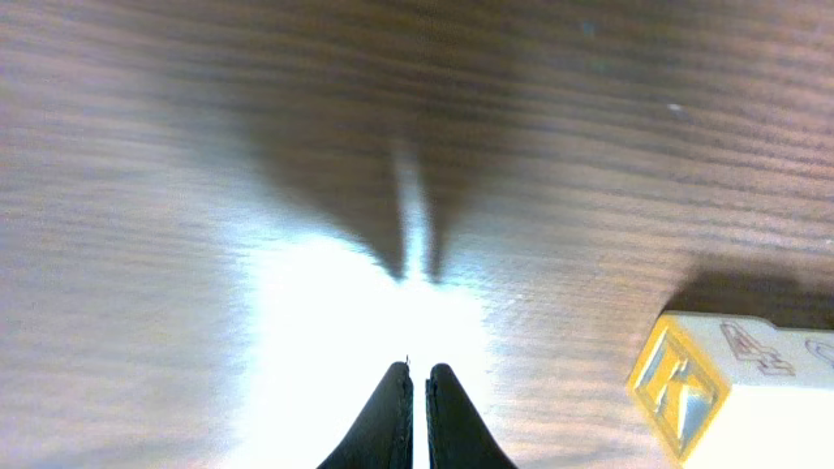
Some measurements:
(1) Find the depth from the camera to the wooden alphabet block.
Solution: 98 millimeters
